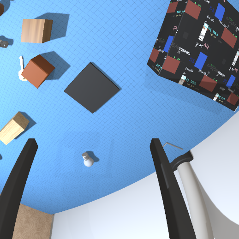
In this image, the depth of the tile at pixel column 91, row 88 is roughly twenty-seven centimetres.
Measured in 3D, the distance from the block at pixel column 37, row 70 to point column 147, row 228 is fifty-six centimetres.
The camera sees the block at pixel column 37, row 70 at a depth of twenty centimetres.
The depth of the key at pixel column 22, row 70 is twenty-three centimetres.
In camera coordinates, the box at pixel column 207, row 48 has a depth of eighteen centimetres.
